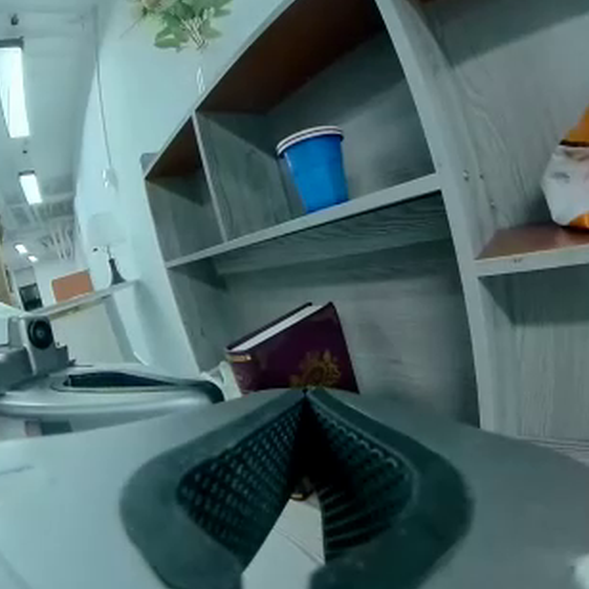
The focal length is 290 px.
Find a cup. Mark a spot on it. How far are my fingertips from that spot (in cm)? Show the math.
Where the fingertips would meet: pixel (293, 389), depth ≈ 10.7 cm
Cup: pixel (316, 169), depth ≈ 29.3 cm
Forward = object depth - fingertip depth = 29.3 - 10.7 = 18.6 cm
Right of the fingertips ≈ 1.2 cm
Down from the fingertips ≈ -14.1 cm
Distance = √(forward² + right² + down²) = √(18.6² + 1.2² + (-14.1)²) = 23.4 cm
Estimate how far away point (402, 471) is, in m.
0.059
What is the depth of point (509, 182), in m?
0.262
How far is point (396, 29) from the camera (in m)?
0.178
